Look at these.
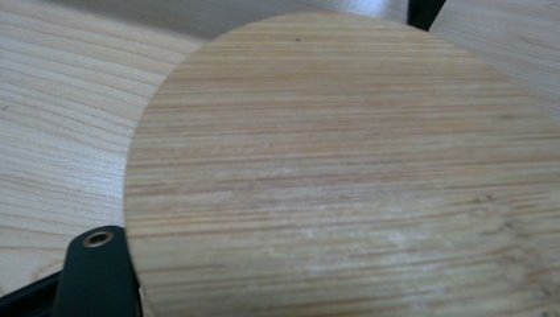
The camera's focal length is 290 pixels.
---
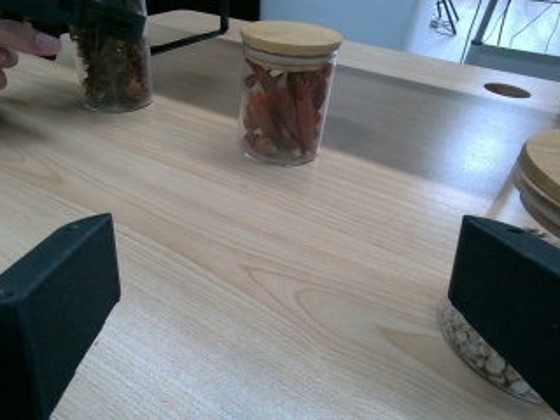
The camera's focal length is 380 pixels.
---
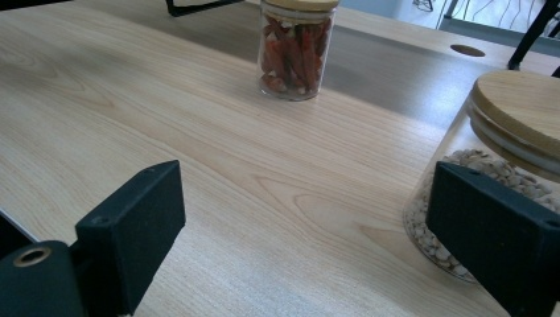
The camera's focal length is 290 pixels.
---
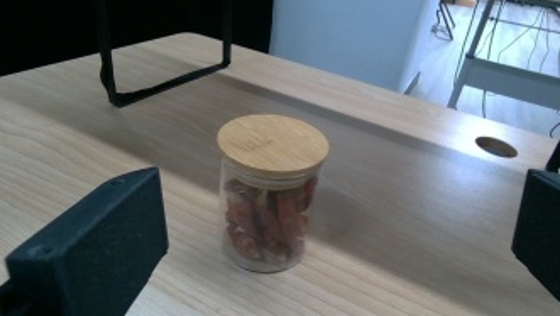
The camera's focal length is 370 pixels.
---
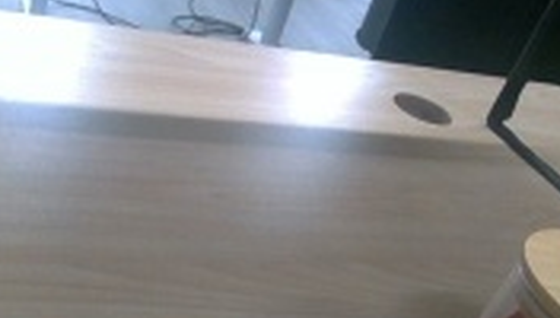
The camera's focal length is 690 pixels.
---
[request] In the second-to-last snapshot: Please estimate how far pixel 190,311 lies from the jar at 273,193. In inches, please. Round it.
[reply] I get 3 in.
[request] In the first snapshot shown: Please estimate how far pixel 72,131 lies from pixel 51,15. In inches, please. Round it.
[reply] They're about 4 in apart.
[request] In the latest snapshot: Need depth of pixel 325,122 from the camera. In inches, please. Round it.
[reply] Depth: 17 in.
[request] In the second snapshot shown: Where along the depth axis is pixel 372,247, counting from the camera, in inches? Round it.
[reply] Roughly 7 in from the viewpoint.
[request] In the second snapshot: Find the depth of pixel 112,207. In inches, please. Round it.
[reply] That's 7 in.
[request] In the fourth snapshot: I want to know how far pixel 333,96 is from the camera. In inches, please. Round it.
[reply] Pixel 333,96 sits about 17 in away.
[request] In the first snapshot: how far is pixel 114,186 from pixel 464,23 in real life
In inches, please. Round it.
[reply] That's roughly 10 in.
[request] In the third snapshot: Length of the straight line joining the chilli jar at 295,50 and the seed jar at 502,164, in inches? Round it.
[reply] Approximately 6 in.
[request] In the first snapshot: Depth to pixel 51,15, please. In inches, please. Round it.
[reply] Close to 8 in.
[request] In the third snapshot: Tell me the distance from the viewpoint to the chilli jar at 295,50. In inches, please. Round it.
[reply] 8 in.
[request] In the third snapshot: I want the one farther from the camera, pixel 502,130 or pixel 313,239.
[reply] I think pixel 313,239.
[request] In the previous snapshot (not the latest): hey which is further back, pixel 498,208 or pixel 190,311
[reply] The farther one is pixel 498,208.
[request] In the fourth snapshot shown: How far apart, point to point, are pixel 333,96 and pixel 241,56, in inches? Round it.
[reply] roughly 7 in
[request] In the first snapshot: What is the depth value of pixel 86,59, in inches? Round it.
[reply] Maybe 7 in.
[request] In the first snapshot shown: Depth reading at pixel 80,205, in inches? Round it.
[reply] The camera is 5 in from pixel 80,205.
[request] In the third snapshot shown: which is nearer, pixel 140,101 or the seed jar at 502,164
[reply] Looks like the seed jar at 502,164.
